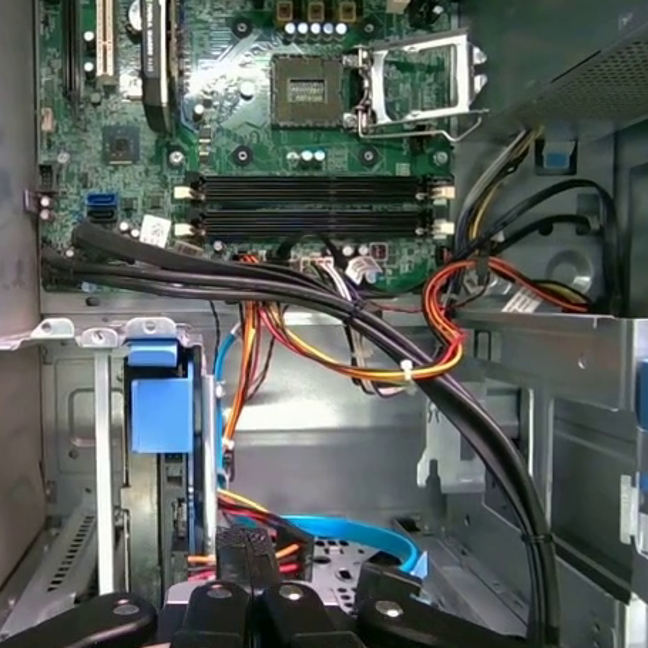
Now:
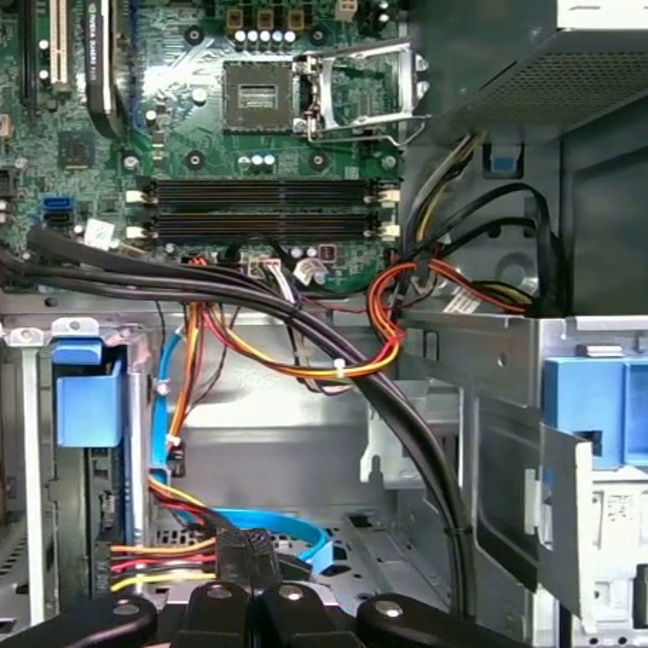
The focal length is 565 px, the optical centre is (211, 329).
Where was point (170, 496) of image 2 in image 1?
[231, 502]
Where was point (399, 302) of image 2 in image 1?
[453, 302]
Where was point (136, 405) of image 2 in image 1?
[209, 408]
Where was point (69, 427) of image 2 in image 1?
[143, 432]
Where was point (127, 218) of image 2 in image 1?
[173, 215]
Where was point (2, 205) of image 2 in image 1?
[45, 202]
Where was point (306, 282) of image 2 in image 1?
[358, 281]
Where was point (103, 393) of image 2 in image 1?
[179, 396]
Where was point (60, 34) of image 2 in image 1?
[106, 26]
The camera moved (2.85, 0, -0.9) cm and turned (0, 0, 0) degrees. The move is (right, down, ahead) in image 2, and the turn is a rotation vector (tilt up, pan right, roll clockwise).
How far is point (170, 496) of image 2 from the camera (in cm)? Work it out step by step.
In image 1: (231, 502)
Lens distortion: small
Corrected for the turn = (231, 502) rotated by (0, 0, 0) degrees = (231, 502)
Shift in x = 231 - 170 = 61 px
Pixels from centre = 231 - 211 = 20 px
Depth = (focal length * move right - pixels from centre * move ahead) / shift = (565 * 2.85 - 20 * (-0.9)) / 61 = (1610.25 - (-18)) / 61 = 1628.25 / 61 = 26.7 cm
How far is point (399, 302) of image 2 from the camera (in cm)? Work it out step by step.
In image 1: (453, 302)
Lens distortion: small
Corrected for the turn = (453, 302) rotated by (0, 0, 0) degrees = (453, 302)
Shift in x = 453 - 399 = 54 px
Pixels from centre = 453 - 211 = 242 px
Depth = (focal length * move right - pixels from centre * move ahead) / shift = (565 * 2.85 - 242 * (-0.9)) / 54 = (1610.25 - (-217.8)) / 54 = 1828.05 / 54 = 33.9 cm
